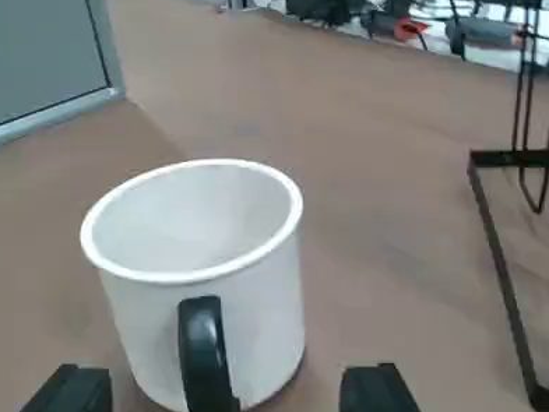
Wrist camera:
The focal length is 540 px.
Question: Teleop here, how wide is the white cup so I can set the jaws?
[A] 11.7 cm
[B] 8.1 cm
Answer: [B] 8.1 cm

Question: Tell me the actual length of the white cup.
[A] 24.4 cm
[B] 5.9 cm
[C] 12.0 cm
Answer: [C] 12.0 cm

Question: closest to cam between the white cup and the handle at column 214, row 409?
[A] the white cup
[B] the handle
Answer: [B] the handle

